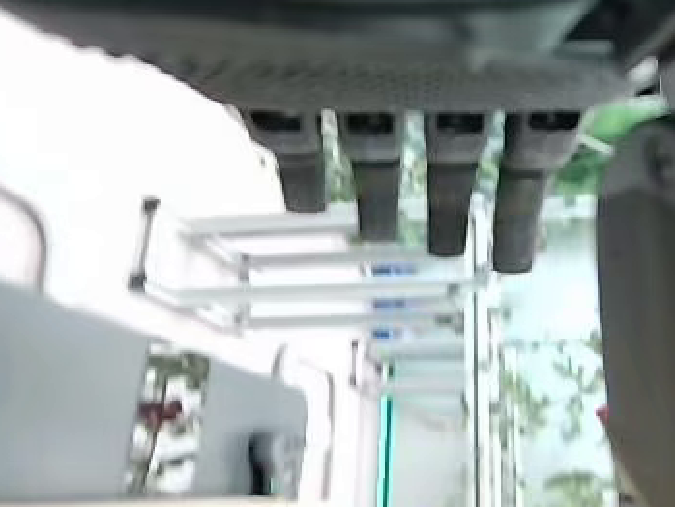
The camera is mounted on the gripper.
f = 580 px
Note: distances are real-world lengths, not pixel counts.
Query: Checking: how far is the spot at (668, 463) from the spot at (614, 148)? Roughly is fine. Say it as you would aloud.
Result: Four centimetres
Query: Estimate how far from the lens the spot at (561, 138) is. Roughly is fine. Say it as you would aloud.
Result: Ten centimetres
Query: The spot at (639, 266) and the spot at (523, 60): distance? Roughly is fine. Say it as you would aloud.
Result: Three centimetres
